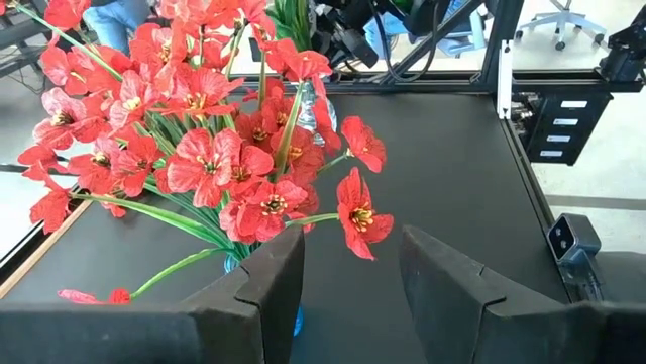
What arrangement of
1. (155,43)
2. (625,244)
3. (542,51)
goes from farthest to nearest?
(542,51) → (625,244) → (155,43)

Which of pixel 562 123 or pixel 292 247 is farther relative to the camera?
pixel 562 123

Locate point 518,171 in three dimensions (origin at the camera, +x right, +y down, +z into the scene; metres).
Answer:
(0.317, -0.022, 0.534)

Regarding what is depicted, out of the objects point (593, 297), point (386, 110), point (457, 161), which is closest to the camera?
point (593, 297)

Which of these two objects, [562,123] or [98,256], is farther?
[562,123]

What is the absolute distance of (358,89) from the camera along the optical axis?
0.764m

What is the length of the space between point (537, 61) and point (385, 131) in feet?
8.095

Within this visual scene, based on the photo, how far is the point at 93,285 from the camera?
440mm

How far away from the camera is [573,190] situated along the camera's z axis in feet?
5.112

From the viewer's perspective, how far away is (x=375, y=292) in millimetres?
397

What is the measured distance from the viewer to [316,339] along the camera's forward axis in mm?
362

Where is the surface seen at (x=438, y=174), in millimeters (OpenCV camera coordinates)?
(188, -17, 543)

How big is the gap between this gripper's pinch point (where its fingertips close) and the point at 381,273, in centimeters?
32.6

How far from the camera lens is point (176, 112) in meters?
0.138

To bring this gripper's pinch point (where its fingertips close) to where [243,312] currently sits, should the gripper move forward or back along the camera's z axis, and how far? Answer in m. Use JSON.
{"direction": "back", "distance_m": 0.056}

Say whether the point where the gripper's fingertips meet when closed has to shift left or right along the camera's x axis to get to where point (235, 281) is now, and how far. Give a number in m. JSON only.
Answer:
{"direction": "left", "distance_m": 0.028}

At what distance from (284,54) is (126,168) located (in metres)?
0.101

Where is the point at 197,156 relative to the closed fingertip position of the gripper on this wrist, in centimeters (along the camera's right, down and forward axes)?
(-6.3, -3.1, 2.6)

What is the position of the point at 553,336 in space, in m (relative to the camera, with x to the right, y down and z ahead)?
(0.032, 0.021, 0.045)

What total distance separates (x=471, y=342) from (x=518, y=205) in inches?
19.26

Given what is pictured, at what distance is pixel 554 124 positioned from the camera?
2.365 feet

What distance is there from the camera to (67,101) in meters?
0.163

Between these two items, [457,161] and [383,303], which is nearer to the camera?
[383,303]

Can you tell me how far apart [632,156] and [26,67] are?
5.297 metres

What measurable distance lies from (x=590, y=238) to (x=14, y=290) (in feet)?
2.403

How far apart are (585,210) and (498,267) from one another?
4.695 ft

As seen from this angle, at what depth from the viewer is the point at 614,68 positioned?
646mm
